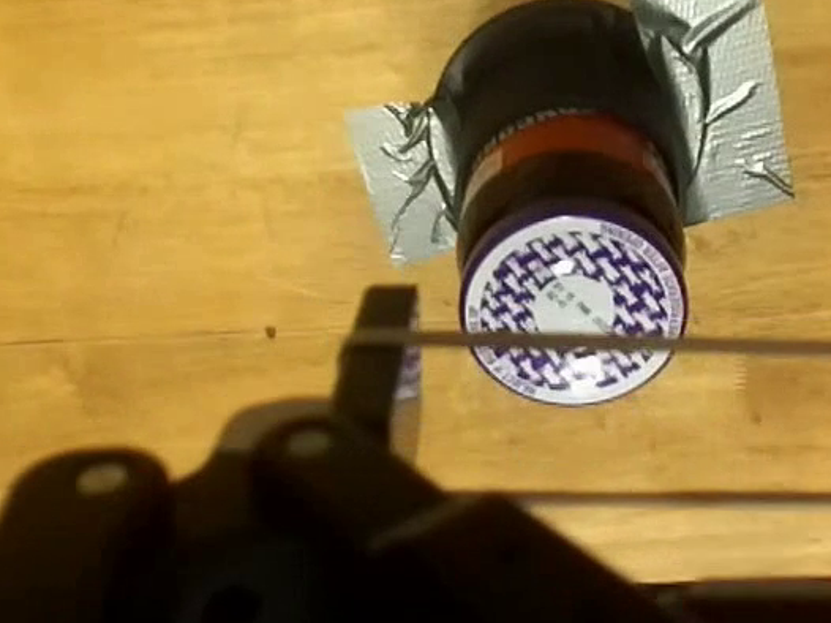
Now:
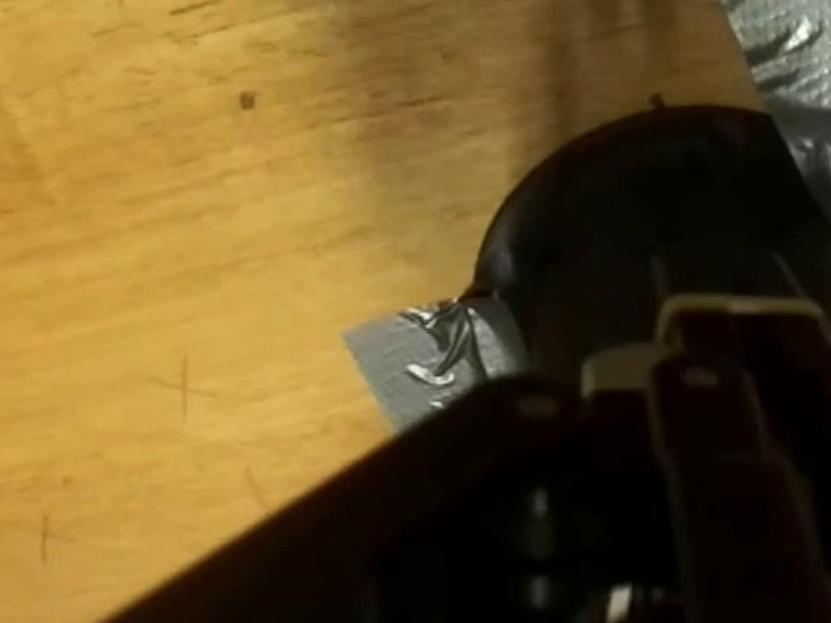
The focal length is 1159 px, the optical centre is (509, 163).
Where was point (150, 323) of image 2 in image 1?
[225, 86]
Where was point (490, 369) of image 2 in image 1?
[435, 152]
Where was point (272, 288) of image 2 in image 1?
[308, 75]
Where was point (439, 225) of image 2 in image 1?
[419, 50]
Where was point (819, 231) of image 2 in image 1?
[651, 93]
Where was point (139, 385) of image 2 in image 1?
[208, 128]
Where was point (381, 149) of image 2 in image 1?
out of view
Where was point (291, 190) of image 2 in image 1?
[333, 12]
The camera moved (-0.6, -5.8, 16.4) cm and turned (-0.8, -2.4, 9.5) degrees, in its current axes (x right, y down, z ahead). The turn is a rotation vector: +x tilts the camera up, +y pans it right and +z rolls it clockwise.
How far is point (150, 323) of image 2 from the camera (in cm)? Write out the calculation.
In image 1: (225, 86)
Lens distortion: small
Corrected for the turn = (225, 86) rotated by (0.8, 2.4, -9.5) degrees = (266, 114)
Disparity in y = 114 - 323 = -209 px
Pixels from centre = 114 - 163 = -49 px
Depth = (focal length × move down - pixels from centre × move ahead) / disparity = (1159 × (-5.8) - (-49) × 16.4) / (-209) = (-6722.2 - (-803.6)) / (-209) = -5918.6 / (-209) = 28.3 cm
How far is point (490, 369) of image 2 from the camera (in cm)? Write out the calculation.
In image 1: (435, 152)
Lens distortion: small
Corrected for the turn = (435, 152) rotated by (0.8, 2.4, -9.5) degrees = (481, 144)
Disparity in y = 144 - 369 = -225 px
Pixels from centre = 144 - 163 = -19 px
Depth = (focal length × move down - pixels from centre × move ahead) / disparity = (1159 × (-5.8) - (-19) × 16.4) / (-225) = (-6722.2 - (-311.6)) / (-225) = -6410.6 / (-225) = 28.5 cm
